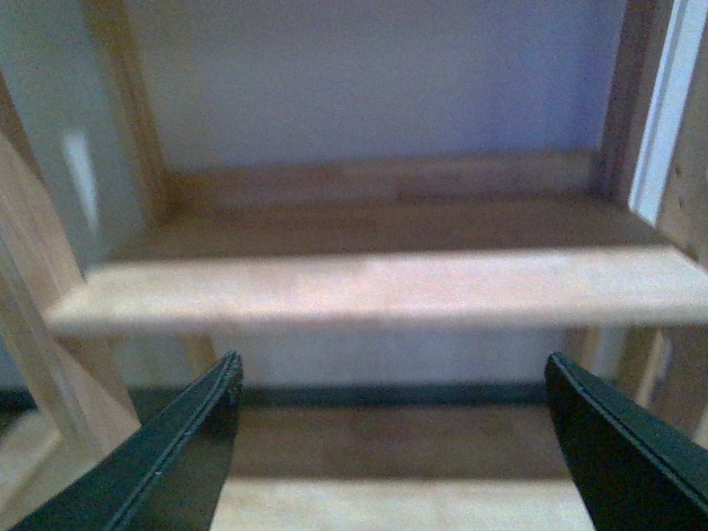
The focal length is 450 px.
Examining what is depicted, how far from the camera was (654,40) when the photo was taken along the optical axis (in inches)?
18.17

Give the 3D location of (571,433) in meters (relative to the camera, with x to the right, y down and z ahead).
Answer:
(0.043, 0.033, 0.089)

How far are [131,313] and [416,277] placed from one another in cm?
24.3

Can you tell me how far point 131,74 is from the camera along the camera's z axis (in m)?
0.544

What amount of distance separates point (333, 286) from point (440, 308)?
3.85 inches

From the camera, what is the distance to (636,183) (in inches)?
20.22

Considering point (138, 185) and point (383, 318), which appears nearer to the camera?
point (383, 318)

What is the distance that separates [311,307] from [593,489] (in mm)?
302

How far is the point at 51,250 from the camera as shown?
381mm

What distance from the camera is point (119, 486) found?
63 millimetres

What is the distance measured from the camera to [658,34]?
45.5 centimetres

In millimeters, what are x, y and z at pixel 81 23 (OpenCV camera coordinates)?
(-299, -266, 492)

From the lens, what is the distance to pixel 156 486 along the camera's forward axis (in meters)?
0.065

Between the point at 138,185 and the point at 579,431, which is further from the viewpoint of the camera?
the point at 138,185

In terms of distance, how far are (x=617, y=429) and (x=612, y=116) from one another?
565 millimetres

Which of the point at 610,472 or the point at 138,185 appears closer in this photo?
the point at 610,472

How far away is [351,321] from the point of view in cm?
36.0

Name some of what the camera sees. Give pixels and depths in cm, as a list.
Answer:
- bare wooden shelf board (377, 286): 39.6 cm
